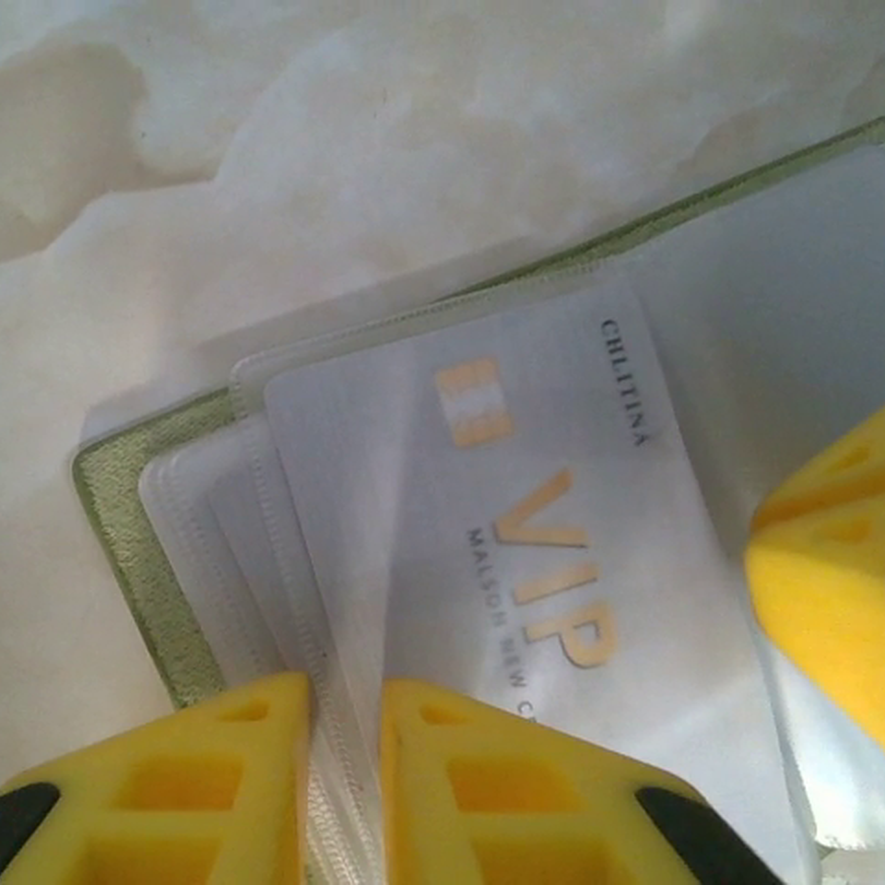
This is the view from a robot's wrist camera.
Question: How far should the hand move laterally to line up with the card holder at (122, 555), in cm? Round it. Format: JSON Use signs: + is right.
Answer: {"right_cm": -3}

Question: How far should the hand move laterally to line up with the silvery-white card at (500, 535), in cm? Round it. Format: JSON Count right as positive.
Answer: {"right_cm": 2}

